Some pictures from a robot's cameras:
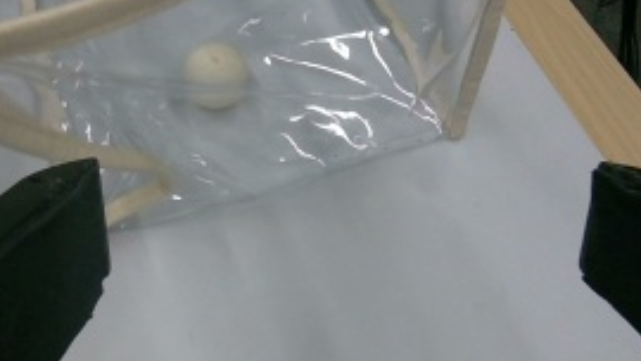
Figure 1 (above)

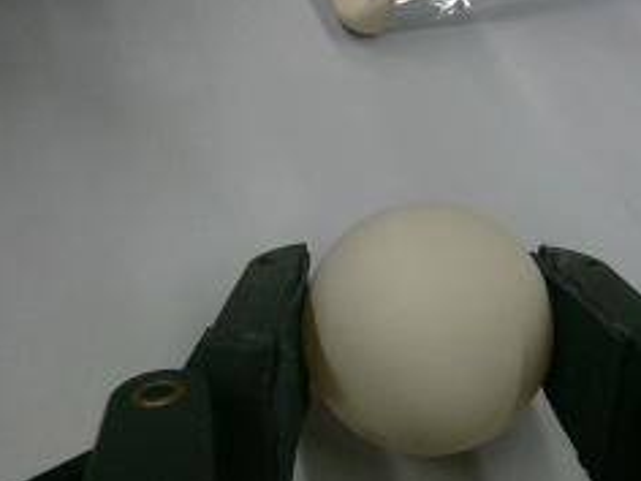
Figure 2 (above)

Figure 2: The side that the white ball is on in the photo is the right.
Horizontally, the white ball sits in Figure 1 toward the left.
